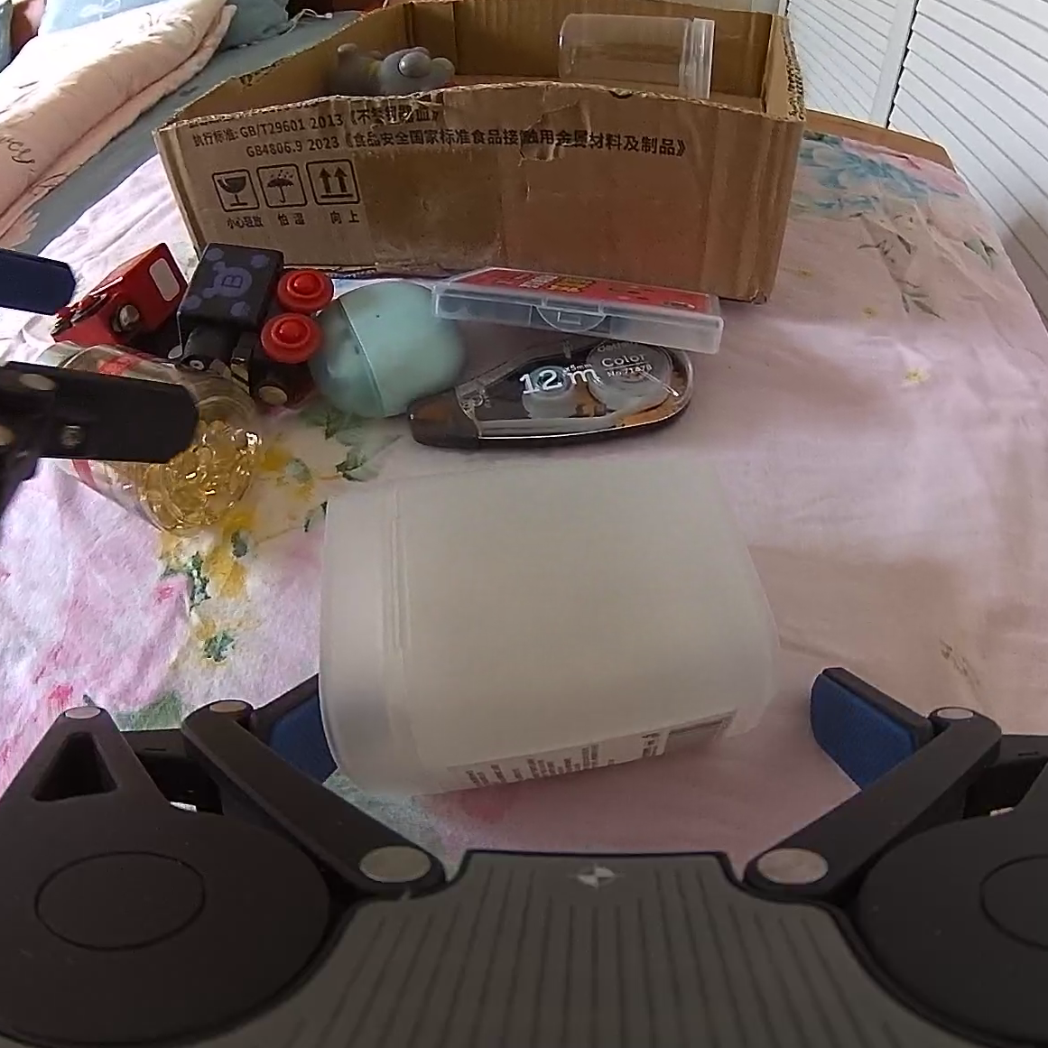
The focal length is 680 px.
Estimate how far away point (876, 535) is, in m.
0.176
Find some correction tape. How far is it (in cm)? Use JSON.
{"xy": [565, 393], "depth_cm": 19.8}
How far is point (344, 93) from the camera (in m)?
0.298
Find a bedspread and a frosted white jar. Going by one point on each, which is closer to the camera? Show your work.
Bedspread: pixel (935, 438), depth ≈ 19.7 cm
Frosted white jar: pixel (547, 618), depth ≈ 11.2 cm
Depths: 11.2 < 19.7
Closer to the camera: frosted white jar
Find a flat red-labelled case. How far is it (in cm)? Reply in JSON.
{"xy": [583, 307], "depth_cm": 19.1}
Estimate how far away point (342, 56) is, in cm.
28.6
